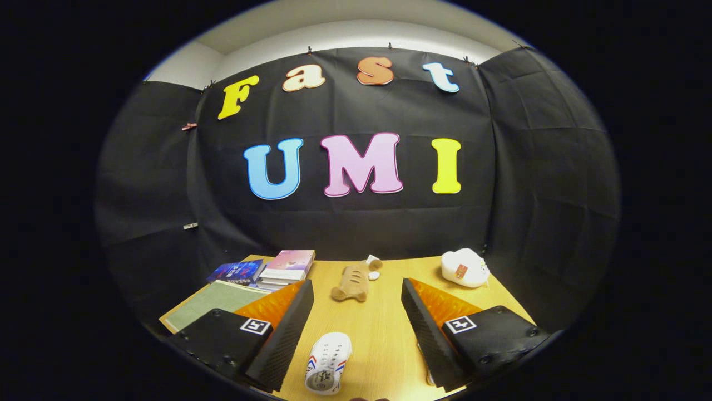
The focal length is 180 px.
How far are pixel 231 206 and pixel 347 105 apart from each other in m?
0.90

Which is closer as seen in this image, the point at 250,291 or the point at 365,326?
the point at 250,291

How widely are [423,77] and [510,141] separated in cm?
61.3

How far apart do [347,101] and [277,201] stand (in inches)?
26.45

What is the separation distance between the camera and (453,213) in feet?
2.83

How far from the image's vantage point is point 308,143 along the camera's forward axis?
0.79 meters

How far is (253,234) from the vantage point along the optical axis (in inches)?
36.24

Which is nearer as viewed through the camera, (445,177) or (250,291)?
(250,291)

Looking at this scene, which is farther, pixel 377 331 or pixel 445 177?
pixel 445 177

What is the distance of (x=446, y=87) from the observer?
70.2 cm

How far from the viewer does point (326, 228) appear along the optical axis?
881 mm

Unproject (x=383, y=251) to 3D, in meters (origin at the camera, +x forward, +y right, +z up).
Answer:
(0.901, 0.112, -0.256)

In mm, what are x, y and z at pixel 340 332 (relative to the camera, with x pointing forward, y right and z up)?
(381, -58, -386)

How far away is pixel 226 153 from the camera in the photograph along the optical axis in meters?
0.80

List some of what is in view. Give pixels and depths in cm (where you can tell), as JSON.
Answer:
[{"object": "tan soft toy", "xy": [353, 282], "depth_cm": 55.8}, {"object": "white shoe", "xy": [327, 362]}, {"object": "wooden table", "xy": [384, 335], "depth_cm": 36.2}, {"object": "white plush toy", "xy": [464, 267], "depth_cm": 47.4}, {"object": "green folder", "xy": [208, 301]}, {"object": "dark blue book", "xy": [236, 272], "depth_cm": 59.8}]

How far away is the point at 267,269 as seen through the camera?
57.6cm

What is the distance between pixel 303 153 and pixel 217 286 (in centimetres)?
72.7

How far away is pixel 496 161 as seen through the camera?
31.11 inches
